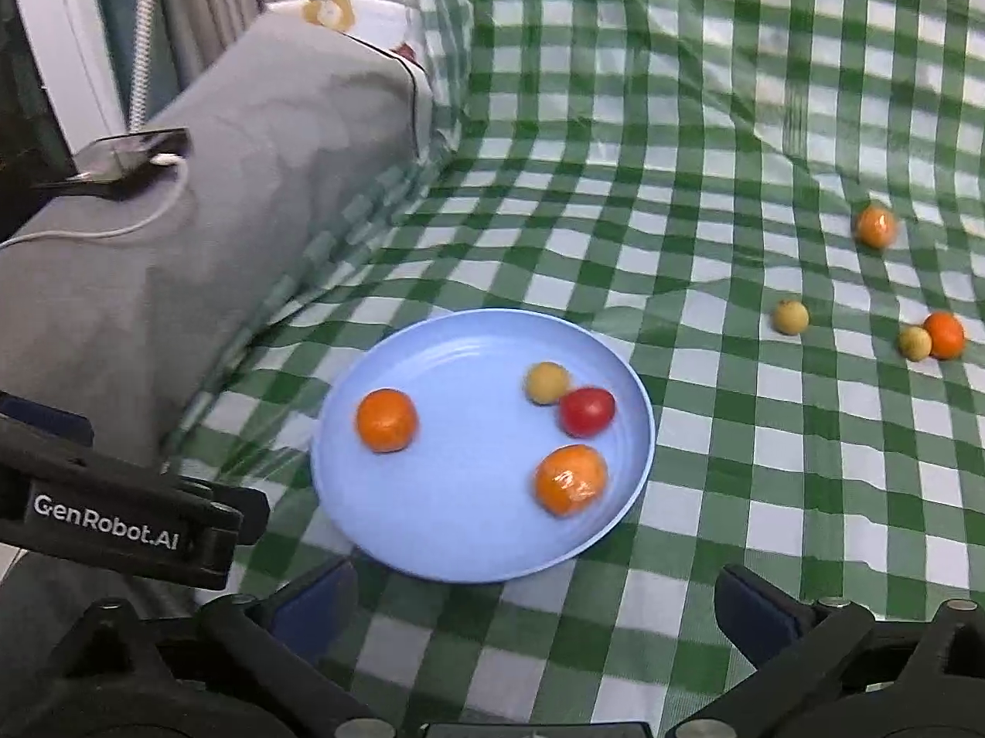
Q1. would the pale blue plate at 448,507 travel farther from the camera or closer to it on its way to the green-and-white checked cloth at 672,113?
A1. farther

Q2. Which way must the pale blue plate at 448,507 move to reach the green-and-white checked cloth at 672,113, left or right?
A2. right

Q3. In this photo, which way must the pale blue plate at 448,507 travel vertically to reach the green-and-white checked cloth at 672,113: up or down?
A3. up

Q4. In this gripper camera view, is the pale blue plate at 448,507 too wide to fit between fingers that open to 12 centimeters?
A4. Yes.

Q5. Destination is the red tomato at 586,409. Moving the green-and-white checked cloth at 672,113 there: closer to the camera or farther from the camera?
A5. closer

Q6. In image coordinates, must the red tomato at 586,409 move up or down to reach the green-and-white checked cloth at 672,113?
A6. up

